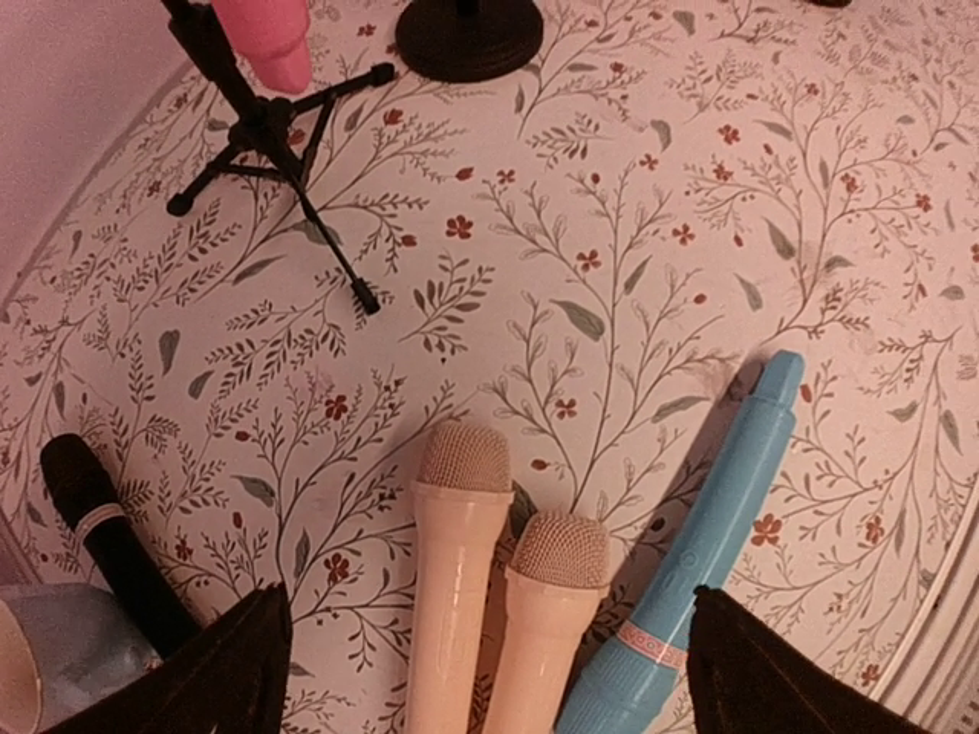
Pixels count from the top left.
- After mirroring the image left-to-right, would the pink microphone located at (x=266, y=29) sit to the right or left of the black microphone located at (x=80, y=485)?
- Left
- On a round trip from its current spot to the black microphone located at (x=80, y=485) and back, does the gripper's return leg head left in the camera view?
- No
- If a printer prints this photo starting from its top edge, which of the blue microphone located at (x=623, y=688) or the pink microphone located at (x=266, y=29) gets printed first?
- The pink microphone
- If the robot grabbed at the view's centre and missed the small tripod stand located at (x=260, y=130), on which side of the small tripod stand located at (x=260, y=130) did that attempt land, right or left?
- Right
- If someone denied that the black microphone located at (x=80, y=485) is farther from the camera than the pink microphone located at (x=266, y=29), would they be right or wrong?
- Wrong
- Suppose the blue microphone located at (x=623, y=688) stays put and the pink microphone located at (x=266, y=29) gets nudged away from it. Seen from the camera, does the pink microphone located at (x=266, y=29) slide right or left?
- Left
